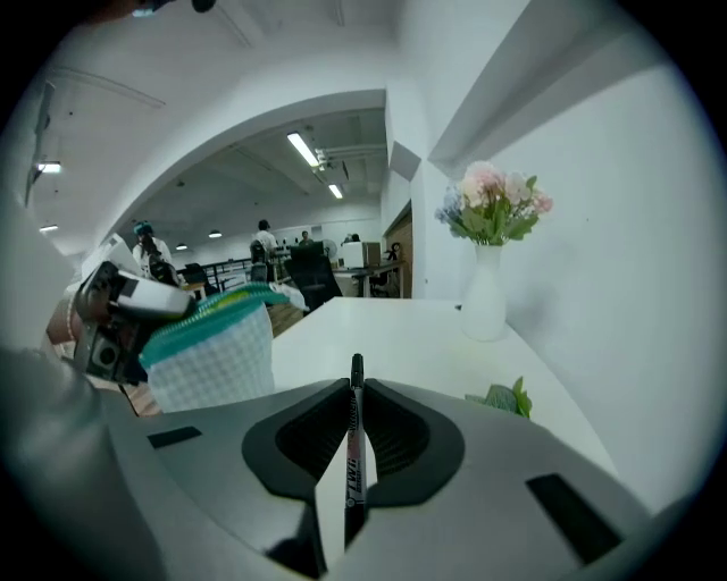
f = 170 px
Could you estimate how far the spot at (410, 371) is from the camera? approx. 0.272 m
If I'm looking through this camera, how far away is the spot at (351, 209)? approx. 4.565 m
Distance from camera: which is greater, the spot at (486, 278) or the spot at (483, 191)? the spot at (486, 278)
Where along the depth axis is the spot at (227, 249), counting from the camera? approx. 4.203 m
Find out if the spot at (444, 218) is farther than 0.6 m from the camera no
